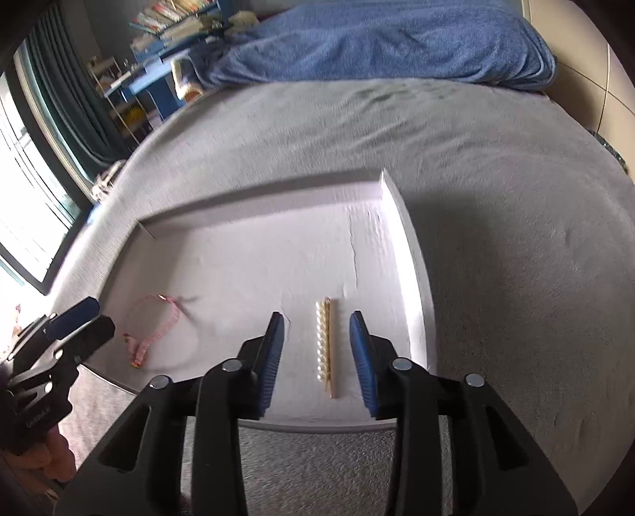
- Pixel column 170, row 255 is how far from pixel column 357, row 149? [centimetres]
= 26.3
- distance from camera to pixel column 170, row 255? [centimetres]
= 24.0
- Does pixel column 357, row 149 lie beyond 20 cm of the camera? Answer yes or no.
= yes
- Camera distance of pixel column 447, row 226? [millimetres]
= 191
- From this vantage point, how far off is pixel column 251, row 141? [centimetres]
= 36.7
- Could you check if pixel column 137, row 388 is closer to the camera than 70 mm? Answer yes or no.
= no
